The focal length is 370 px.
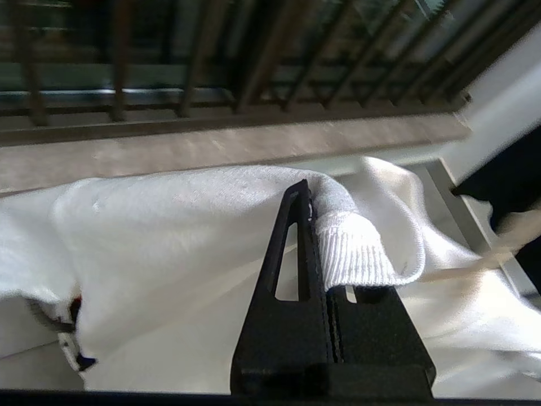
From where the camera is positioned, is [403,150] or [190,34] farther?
[403,150]

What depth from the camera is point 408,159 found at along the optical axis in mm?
1367

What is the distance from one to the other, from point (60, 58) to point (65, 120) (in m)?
0.123

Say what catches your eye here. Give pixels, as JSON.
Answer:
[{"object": "ribbed collar", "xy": [353, 254]}]

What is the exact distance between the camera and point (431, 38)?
0.871m

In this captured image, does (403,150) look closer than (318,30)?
No

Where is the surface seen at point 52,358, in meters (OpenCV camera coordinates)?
(-0.455, 0.324, 0.771)

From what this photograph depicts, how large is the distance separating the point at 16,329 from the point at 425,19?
3.605 feet

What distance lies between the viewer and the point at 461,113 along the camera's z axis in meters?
1.293

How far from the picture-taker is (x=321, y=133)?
0.987 m

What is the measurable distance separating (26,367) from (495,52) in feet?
4.537

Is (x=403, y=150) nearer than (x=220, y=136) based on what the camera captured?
No

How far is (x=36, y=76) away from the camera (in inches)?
23.33

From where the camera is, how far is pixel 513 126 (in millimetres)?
1176

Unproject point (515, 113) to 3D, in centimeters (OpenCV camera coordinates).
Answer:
(79.3, -28.9, 116.1)

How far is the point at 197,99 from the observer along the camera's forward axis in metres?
0.797

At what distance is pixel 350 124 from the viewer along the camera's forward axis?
3.443ft

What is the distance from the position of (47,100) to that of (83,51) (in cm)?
12.8
